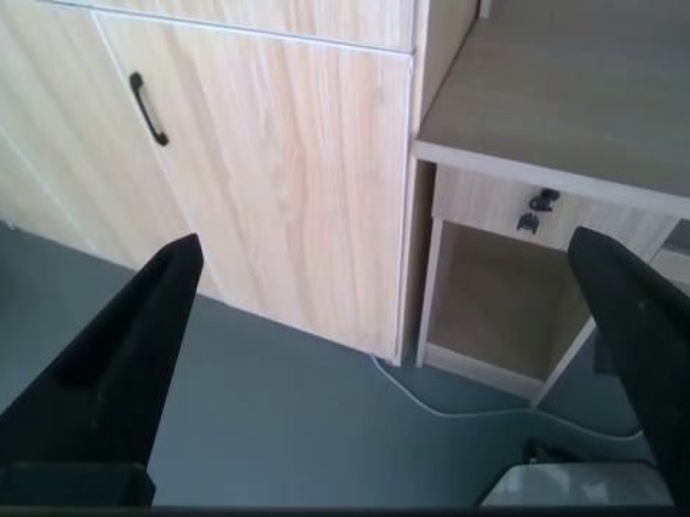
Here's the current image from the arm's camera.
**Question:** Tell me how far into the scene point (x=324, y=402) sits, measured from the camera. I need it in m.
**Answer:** 1.021 meters

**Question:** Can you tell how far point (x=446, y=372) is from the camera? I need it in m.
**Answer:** 1.047 meters

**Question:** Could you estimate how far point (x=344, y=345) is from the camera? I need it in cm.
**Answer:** 110.4 centimeters

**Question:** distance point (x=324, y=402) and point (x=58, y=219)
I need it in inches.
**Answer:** 29.1 inches

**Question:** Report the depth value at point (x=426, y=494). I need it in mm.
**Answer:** 900 millimeters

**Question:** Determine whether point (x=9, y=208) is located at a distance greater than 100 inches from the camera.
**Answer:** no

